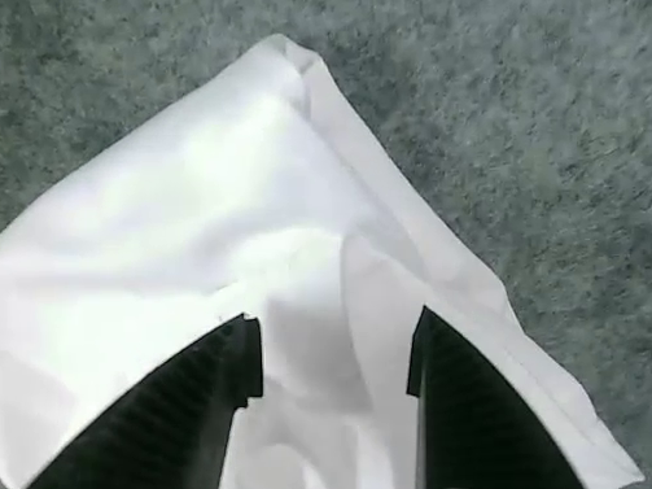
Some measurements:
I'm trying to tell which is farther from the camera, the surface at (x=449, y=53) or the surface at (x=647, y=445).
the surface at (x=647, y=445)
